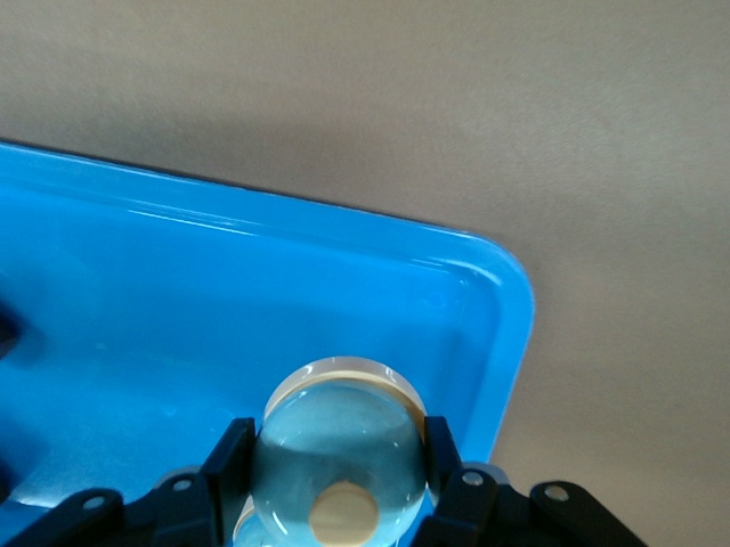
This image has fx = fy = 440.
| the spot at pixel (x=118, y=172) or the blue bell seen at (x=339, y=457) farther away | spot at pixel (x=118, y=172) |
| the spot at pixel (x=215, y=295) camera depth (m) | 0.222 |
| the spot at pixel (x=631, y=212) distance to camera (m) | 0.205 |
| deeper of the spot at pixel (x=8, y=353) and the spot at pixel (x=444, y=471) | spot at pixel (x=8, y=353) |
